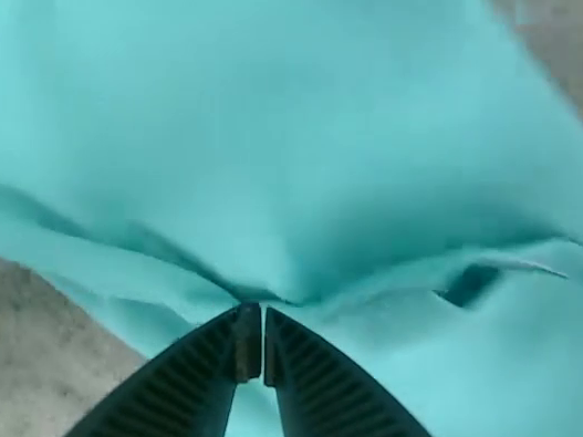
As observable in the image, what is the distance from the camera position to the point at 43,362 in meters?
0.170

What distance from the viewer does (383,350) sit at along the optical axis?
0.496 ft

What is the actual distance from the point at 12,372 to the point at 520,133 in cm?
17.9

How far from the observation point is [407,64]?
5.14 inches

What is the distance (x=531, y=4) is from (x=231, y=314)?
0.109 metres

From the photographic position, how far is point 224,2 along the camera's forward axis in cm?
12.6

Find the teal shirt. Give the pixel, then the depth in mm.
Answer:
[297,137], 137 mm

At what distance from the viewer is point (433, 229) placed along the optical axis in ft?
0.472

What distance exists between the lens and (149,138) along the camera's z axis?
135 mm

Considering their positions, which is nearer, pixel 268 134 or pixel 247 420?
pixel 268 134

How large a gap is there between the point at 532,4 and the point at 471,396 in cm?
11.5

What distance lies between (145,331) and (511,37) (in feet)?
0.431

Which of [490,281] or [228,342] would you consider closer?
[228,342]

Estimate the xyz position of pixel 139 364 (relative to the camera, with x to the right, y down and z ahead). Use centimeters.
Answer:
(-5.2, 5.0, 17.0)

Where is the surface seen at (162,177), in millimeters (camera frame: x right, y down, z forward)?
(-36, -11, 138)

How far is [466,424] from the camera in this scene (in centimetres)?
16.1

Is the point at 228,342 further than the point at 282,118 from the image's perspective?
No

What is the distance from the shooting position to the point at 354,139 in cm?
13.7
